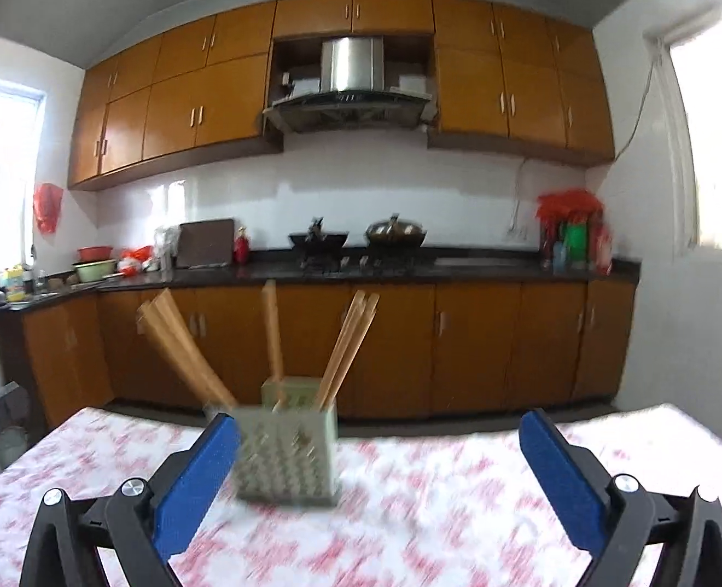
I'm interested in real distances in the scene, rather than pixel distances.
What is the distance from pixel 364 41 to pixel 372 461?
1.902 meters

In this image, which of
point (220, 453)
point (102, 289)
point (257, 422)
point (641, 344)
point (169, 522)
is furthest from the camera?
point (102, 289)

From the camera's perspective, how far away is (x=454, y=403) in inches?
58.76

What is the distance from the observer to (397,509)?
32.0cm

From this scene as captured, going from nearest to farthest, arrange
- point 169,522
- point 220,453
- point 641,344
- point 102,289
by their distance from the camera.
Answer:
point 169,522
point 220,453
point 641,344
point 102,289

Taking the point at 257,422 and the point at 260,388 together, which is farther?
the point at 260,388

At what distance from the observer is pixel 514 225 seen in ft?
6.132

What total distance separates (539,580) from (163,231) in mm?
2302

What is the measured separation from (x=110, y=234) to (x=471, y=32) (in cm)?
271.5

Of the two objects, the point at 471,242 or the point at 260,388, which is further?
the point at 471,242

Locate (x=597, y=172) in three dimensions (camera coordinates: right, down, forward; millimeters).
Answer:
(1467, -801, 1646)

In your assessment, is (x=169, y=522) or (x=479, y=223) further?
(x=479, y=223)

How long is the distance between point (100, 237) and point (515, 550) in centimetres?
288.6

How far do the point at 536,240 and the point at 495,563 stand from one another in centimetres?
199.4

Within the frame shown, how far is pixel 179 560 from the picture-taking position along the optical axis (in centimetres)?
21.9

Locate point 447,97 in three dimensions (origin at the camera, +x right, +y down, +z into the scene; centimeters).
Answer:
(41.5, -99.2, 144.7)

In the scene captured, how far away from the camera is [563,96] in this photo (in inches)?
54.92

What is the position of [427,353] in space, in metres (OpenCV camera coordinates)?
(0.292, 0.262, 1.455)

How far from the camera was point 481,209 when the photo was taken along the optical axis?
73.54 inches

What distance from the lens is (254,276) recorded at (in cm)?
146.1

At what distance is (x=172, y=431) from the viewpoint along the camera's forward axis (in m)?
0.456

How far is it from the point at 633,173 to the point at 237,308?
2.147 m

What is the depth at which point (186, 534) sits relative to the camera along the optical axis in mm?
65
